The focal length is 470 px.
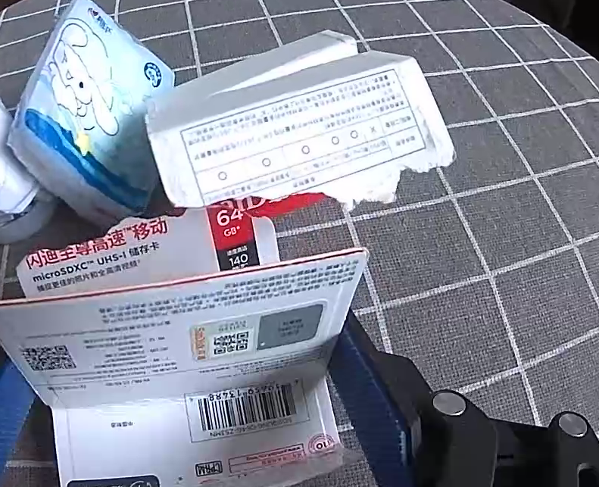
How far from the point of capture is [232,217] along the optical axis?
0.099 metres

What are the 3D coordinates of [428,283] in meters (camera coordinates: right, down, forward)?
(0.041, 0.013, 0.143)

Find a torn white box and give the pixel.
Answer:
(301,133)

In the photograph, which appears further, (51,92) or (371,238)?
(371,238)

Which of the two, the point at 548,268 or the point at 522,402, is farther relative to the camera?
the point at 548,268

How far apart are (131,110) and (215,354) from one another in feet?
0.306

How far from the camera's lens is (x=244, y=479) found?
105 mm

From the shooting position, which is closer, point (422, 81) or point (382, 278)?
point (422, 81)

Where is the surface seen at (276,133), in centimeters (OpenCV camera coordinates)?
(-0.5, -2.6, 10.9)

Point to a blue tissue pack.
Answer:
(88, 118)

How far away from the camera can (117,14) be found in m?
0.221

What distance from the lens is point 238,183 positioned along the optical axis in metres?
0.105

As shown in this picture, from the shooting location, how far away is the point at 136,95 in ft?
0.493

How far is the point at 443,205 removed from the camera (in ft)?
0.520

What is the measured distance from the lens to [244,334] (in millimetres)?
94

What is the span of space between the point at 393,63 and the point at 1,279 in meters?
0.142

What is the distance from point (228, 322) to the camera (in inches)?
3.49

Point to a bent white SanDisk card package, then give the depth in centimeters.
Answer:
(187,360), 9.5 centimeters

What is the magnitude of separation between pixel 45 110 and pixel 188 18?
13.6 cm

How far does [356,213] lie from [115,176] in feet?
0.259
